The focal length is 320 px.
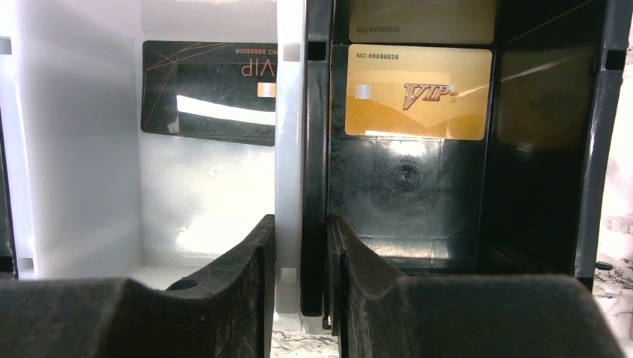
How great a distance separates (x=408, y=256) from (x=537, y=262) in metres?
0.073

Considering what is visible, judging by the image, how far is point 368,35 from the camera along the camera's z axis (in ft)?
0.639

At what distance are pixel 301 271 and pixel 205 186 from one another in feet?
0.400

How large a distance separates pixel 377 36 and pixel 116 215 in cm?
20.0

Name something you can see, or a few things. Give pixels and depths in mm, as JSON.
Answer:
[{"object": "gold-yellow card", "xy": [418, 91], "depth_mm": 206}, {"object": "black VIP card", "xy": [210, 91], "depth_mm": 215}]

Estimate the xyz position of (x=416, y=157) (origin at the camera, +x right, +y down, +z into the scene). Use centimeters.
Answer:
(6.4, -1.5, 21.1)

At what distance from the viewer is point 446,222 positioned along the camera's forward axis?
0.214 meters

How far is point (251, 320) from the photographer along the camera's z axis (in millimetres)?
79

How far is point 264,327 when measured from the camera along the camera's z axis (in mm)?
97

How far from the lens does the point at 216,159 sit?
0.735ft

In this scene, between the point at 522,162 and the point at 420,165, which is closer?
the point at 522,162

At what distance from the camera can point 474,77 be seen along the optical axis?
0.672 ft

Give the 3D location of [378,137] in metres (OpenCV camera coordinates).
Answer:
(0.038, -0.028, 0.210)

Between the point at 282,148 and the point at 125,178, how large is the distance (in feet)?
0.461

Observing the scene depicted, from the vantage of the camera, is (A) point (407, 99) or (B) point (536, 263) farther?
(A) point (407, 99)

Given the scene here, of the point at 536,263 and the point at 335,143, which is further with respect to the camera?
the point at 335,143

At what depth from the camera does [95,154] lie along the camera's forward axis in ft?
0.611

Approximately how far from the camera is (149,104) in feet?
0.713
